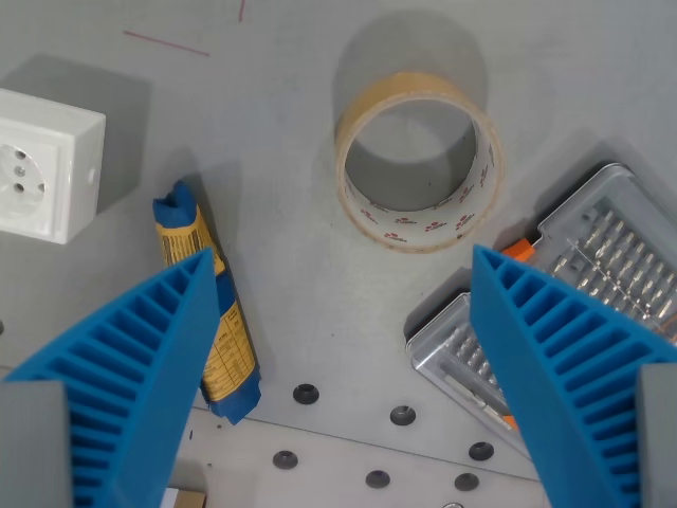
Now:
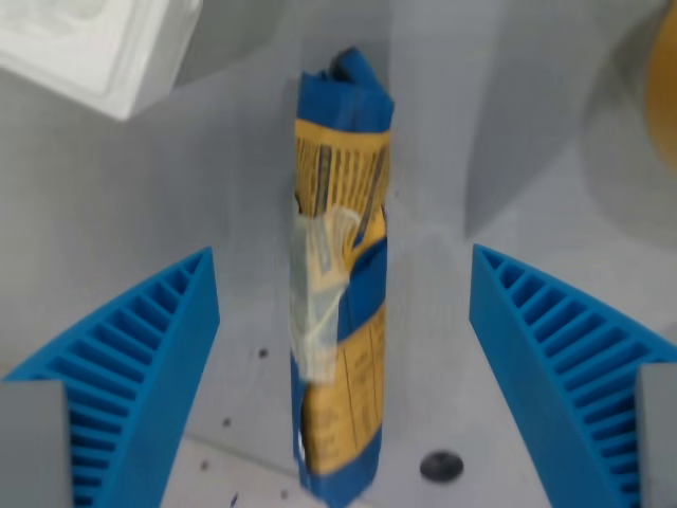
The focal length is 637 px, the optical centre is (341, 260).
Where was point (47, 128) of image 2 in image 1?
[39, 246]
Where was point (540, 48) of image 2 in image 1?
[275, 160]
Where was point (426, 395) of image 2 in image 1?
[282, 352]
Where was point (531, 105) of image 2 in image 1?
[281, 188]
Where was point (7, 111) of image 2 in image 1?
[18, 242]
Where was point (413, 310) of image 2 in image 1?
[257, 305]
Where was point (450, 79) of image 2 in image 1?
[235, 183]
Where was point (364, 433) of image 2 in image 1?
[238, 376]
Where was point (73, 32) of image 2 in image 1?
[34, 212]
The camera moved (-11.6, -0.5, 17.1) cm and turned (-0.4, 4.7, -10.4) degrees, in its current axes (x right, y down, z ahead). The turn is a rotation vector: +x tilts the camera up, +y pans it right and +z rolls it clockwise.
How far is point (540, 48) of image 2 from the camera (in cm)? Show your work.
In image 1: (275, 160)
Lens distortion: small
Corrected for the turn = (275, 160) rotated by (0.4, -4.7, 10.4) degrees = (242, 139)
Disparity in x = 242 - 540 = -298 px
Pixels from centre = 242 - 341 = -99 px
Depth = (focal length * move right - pixels from centre * move ahead) / disparity = (637 * (-11.6) - (-99) * 17.1) / (-298) = (-7389.2 - (-1692.9)) / (-298) = -5696.3 / (-298) = 19.1 cm
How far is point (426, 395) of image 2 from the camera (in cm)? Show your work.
In image 1: (282, 352)
Lens distortion: small
Corrected for the turn = (282, 352) rotated by (0.4, -4.7, 10.4) degrees = (214, 332)
Disparity in x = 214 - 426 = -212 px
Pixels from centre = 214 - 341 = -127 px
Depth = (focal length * move right - pixels from centre * move ahead) / disparity = (637 * (-11.6) - (-127) * 17.1) / (-212) = (-7389.2 - (-2171.7)) / (-212) = -5217.5 / (-212) = 24.6 cm
